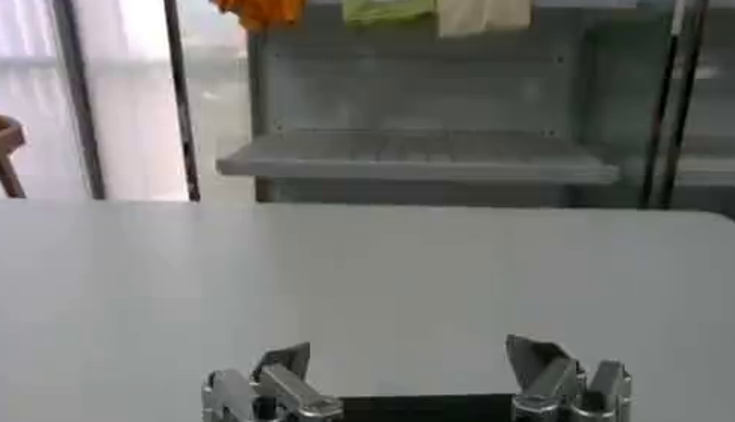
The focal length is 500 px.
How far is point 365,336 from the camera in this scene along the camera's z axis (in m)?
0.323

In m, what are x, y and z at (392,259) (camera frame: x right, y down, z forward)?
(0.023, 0.044, 0.448)

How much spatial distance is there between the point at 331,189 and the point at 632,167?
0.817 meters

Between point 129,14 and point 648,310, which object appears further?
point 129,14

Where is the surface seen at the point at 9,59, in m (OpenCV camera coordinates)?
(-1.224, -0.514, 1.830)

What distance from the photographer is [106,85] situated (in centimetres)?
179.5

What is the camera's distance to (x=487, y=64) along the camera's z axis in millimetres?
1407

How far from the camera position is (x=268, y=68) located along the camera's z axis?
57.99 inches

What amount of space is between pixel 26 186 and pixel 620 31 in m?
2.062

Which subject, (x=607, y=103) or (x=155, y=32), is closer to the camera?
(x=607, y=103)

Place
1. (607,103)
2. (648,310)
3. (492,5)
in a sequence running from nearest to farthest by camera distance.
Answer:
(648,310) < (492,5) < (607,103)

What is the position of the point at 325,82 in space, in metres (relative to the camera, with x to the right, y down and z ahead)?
(-0.115, -0.363, 1.467)

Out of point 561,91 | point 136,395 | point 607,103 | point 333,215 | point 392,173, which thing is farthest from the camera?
point 561,91

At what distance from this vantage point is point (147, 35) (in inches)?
68.02

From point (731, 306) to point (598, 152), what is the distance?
98.2cm

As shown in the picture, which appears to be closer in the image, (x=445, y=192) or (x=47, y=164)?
(x=445, y=192)

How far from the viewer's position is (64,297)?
384 millimetres

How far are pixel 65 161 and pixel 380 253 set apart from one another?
1.833 meters

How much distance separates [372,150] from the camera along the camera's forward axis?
123.8cm

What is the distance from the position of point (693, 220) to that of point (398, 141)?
2.810 ft

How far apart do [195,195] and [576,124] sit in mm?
1026

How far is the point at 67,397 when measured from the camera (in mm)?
269

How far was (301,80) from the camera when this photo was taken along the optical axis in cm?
147.3
